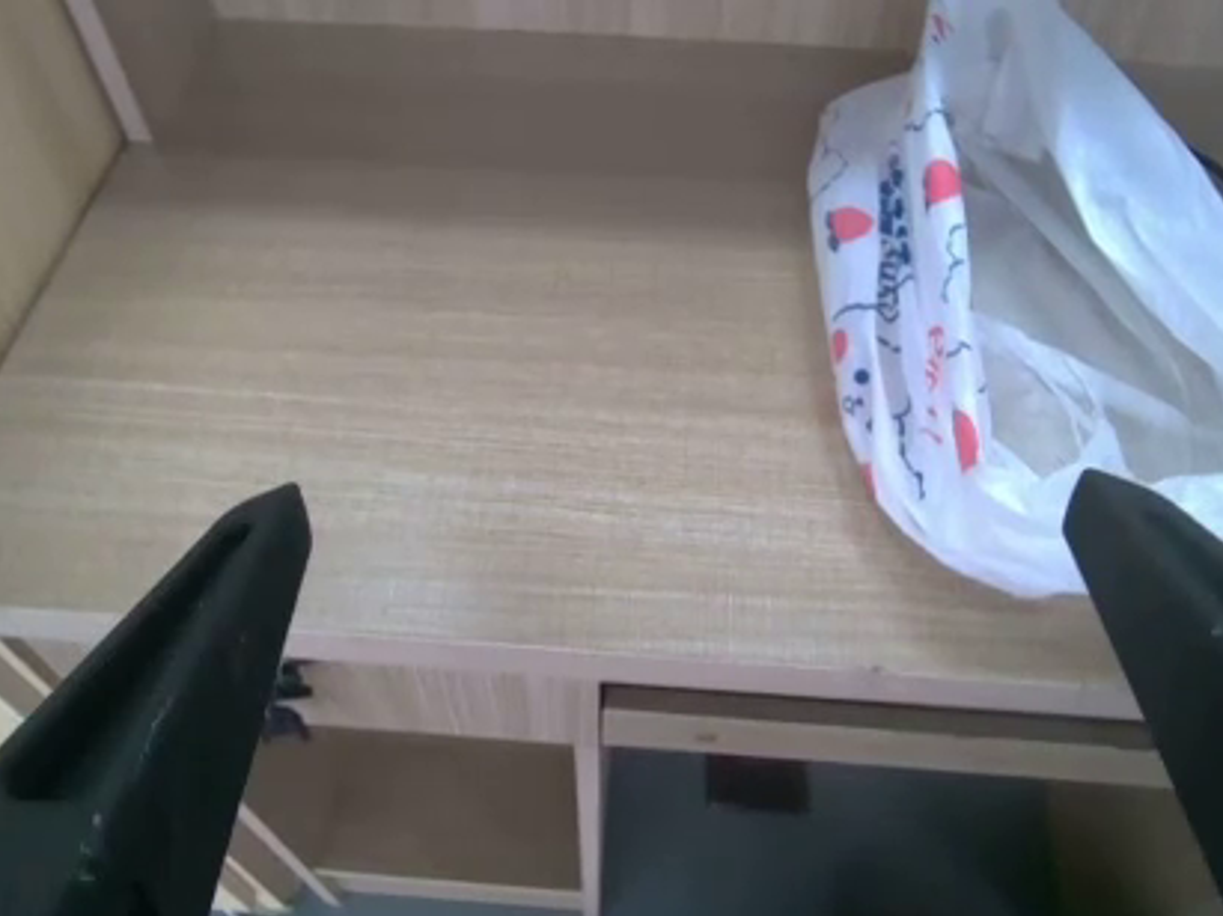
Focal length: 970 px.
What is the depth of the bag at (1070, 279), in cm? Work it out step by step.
Actual size ≈ 21.9 cm
Opposite edges: (843, 414), (1217, 193)
Size in pixels = √((1217 - 843)² + (414 - 193)²) = 434 px
Depth = focal length × actual size / size in pixels = 970 × 21.9 / 434 = 48.9 cm
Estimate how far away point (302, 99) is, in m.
0.628
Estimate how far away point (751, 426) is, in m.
0.486
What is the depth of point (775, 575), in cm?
43.9
